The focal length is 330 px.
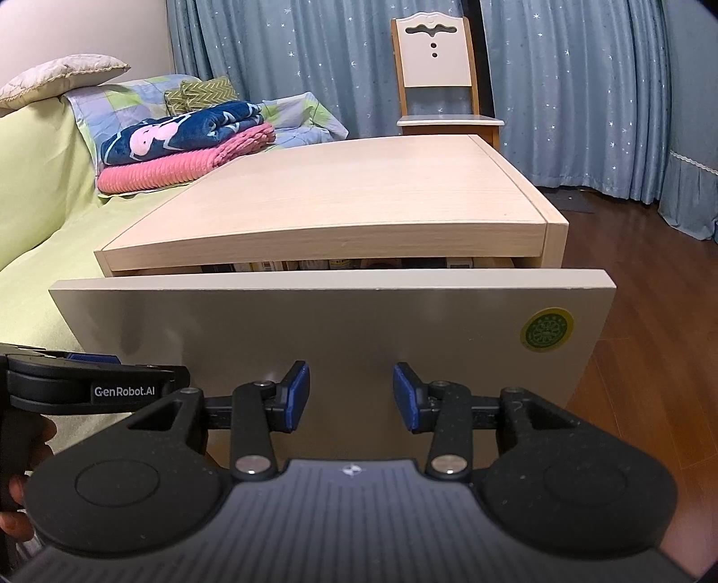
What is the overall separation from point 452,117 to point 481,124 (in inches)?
6.36

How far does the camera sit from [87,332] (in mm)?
178

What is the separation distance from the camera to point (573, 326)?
0.397 feet

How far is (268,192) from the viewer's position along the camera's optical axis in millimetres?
287

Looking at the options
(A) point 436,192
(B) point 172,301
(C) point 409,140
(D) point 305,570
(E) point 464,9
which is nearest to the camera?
(D) point 305,570

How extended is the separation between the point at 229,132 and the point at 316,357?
83.9 centimetres

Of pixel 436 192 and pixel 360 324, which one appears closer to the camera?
pixel 360 324

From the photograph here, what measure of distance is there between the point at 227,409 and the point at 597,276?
0.480ft

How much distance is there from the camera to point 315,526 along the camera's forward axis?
0.041 meters

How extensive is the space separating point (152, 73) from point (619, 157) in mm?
2317

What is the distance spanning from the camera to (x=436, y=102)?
1.328 metres

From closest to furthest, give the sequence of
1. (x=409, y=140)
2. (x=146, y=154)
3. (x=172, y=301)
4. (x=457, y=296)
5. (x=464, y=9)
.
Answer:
(x=457, y=296) < (x=172, y=301) < (x=409, y=140) < (x=146, y=154) < (x=464, y=9)

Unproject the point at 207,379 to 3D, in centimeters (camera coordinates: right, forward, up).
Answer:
(-8.4, 17.2, -5.3)

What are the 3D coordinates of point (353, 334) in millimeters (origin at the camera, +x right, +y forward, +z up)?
(-1, 137, -20)

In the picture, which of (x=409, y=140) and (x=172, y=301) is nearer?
(x=172, y=301)

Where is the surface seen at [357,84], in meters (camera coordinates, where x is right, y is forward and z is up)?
(0.009, 1.308, 0.902)

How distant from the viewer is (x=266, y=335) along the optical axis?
146 millimetres

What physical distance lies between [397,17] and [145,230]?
148.7 cm

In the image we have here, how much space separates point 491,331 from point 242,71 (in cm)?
174.3

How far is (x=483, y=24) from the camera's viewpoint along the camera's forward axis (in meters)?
1.065

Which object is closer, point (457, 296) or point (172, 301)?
point (457, 296)

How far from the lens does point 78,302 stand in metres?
0.163

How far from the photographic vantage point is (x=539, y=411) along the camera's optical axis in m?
0.074
